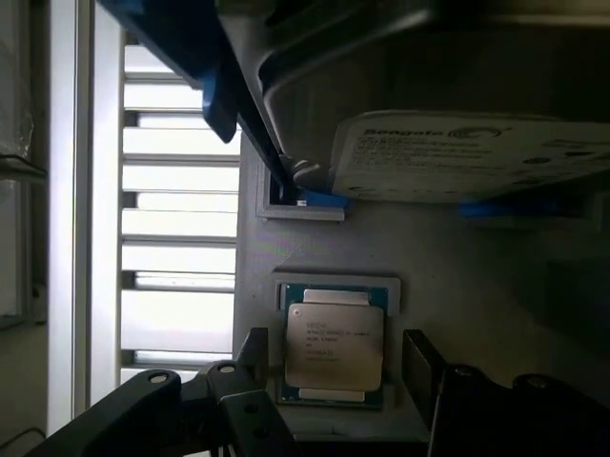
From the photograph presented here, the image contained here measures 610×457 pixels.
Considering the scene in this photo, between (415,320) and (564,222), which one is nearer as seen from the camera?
(564,222)

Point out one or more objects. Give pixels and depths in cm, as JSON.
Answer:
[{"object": "small square silver-topped cpu", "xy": [335, 341], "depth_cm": 16.2}]

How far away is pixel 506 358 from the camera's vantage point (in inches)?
6.81

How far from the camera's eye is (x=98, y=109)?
0.186 meters

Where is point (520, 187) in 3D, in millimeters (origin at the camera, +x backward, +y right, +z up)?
(-109, 64, 14)

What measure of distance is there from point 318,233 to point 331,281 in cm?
2.3

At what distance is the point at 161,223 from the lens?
186 millimetres

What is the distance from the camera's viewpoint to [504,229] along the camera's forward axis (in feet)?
0.564

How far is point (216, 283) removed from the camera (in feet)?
0.607

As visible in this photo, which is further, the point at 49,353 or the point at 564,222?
the point at 49,353

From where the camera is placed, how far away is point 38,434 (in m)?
1.040

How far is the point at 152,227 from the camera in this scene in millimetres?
186

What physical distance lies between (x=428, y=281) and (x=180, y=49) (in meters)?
0.157

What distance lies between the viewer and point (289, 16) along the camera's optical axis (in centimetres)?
3.7

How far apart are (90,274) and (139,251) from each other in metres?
0.029

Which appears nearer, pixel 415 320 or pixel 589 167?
pixel 589 167

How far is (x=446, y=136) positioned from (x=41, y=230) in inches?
47.54

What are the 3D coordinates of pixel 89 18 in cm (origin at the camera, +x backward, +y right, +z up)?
(-18.6, -10.8, 10.8)
